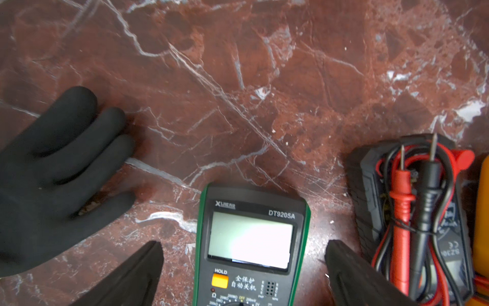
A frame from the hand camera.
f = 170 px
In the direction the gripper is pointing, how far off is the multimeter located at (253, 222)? 1.3 in
